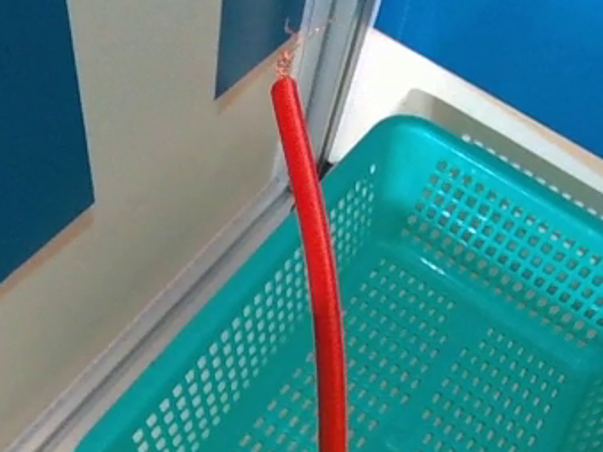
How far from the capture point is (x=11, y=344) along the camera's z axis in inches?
15.37

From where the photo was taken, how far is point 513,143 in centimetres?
51.9

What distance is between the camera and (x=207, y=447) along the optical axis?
43.6 centimetres

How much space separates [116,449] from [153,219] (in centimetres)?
16.6

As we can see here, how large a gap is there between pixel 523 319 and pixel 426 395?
0.343 ft

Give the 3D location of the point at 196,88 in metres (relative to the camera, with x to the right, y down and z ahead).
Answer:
(-0.062, -0.081, 0.420)

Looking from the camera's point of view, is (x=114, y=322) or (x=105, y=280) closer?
(x=105, y=280)

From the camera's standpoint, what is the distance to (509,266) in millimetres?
521

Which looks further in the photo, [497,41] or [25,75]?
[497,41]

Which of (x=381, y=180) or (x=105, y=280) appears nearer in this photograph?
(x=105, y=280)

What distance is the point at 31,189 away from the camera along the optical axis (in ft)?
1.085

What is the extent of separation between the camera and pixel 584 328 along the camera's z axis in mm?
511

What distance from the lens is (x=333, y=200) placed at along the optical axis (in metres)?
0.460

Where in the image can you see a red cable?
(319, 292)

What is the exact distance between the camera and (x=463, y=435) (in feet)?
1.567

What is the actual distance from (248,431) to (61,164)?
0.215 m

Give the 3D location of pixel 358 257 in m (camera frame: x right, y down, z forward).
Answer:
(0.044, 0.024, 0.541)

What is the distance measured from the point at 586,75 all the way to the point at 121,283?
1.104 feet
